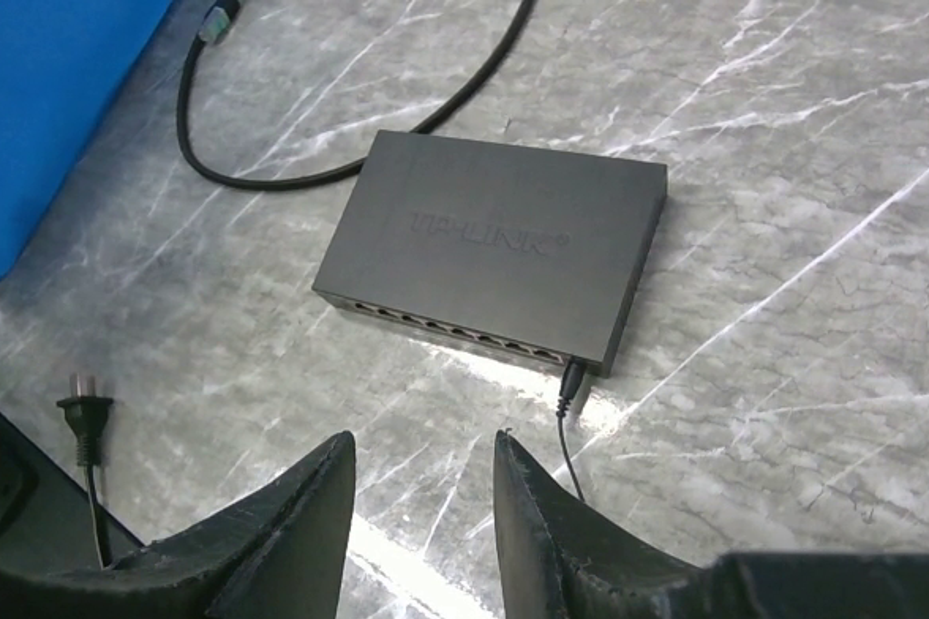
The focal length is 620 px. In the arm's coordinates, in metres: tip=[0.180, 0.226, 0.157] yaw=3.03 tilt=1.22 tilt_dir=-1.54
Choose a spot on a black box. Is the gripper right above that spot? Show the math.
Black box: at (511, 248)
Where the gripper would land: (552, 514)
Error right in the picture ≈ -0.008 m
Error up in the picture ≈ 0.123 m
Picture right, in the arm's axes = (cos(yaw), sin(yaw)) = (cos(3.03), sin(3.03)) = (-0.994, 0.111)
Picture up, in the arm's axes = (-sin(yaw), cos(yaw)) = (-0.111, -0.994)
Move = error right × picture right + error up × picture up = -0.008 × (-0.994, 0.111) + 0.123 × (-0.111, -0.994) = (-0.006, -0.123) m
New position = tip + move = (0.180, 0.226) + (-0.006, -0.123) = (0.174, 0.103) m
Distance to move = √((-0.006)² + (-0.123)²) = 0.123 m
Lined up (within 0.02 m)? 0.123 ≥ 0.02, so no
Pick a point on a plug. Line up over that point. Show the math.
Plug: at (86, 409)
Where the gripper would land: (552, 514)
Error right in the picture ≈ -0.274 m
Error up in the picture ≈ 0.067 m
Picture right, in the arm's axes = (cos(yaw), sin(yaw)) = (cos(3.03), sin(3.03)) = (-0.994, 0.111)
Picture up, in the arm's axes = (-sin(yaw), cos(yaw)) = (-0.111, -0.994)
Move = error right × picture right + error up × picture up = -0.274 × (-0.994, 0.111) + 0.067 × (-0.111, -0.994) = (0.265, -0.097) m
New position = tip + move = (0.180, 0.226) + (0.265, -0.097) = (0.445, 0.129) m
Distance to move = √(0.265² + (-0.097)²) = 0.282 m
Already lined up (within 0.02 m)? 0.282 ≥ 0.02, so no
